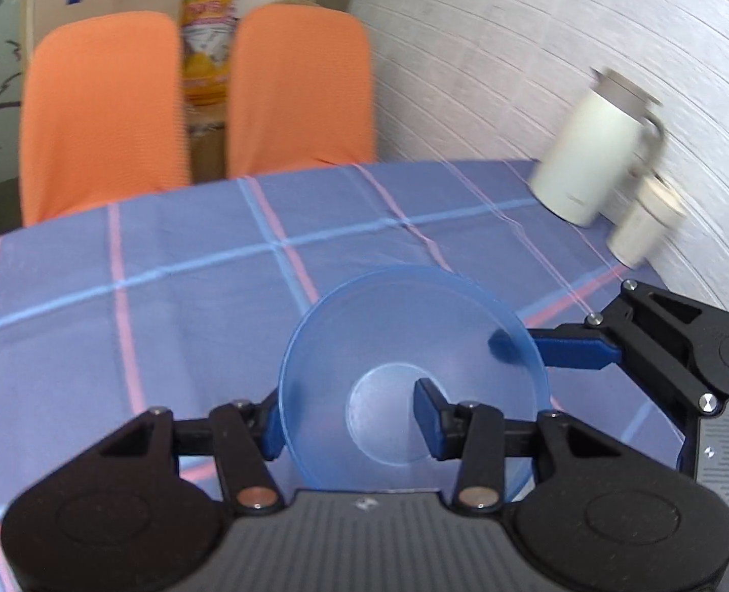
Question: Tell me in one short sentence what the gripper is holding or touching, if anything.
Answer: The gripper is holding a translucent blue round container.

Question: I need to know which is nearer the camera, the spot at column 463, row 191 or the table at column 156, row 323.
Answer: table at column 156, row 323

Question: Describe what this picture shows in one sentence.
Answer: A black robotic gripper holds a translucent blue round container over a table with a blue checked cloth, with two orange chairs behind it and white containers by a white brick-patterned wall.

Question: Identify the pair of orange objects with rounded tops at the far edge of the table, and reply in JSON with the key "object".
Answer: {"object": "chairs"}

